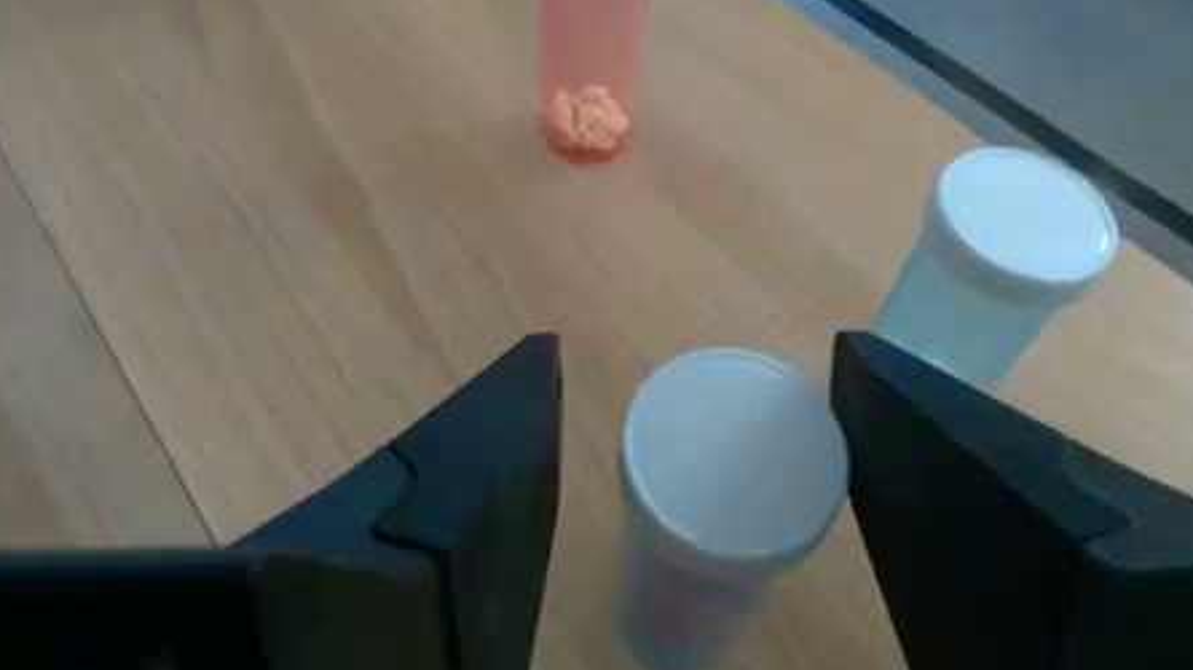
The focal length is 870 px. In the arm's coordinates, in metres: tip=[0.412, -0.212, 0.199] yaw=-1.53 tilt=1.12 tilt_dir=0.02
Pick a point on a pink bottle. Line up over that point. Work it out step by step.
Pink bottle: at (733, 499)
Where the gripper would land: (713, 364)
Offset right in the image ≈ 0.000 m
Offset up in the image ≈ -0.020 m
Image right, in the arm's axes = (cos(yaw), sin(yaw)) = (cos(-1.53), sin(-1.53)) = (0.041, -0.999)
Image up, in the arm's axes = (-sin(yaw), cos(yaw)) = (0.999, 0.041)
Move = offset right * image right + offset up * image up = 0.000 * (0.041, -0.999) + (-0.020) * (0.999, 0.041) = (-0.020, -0.001) m
New position = tip + move = (0.412, -0.212) + (-0.020, -0.001) = (0.392, -0.213) m
Distance to move = sqrt((-0.020)^2 + (-0.001)^2) = 0.02002 m
Lined up before moving (within 0.02 m)? 0.02002 >= 0.02, so no
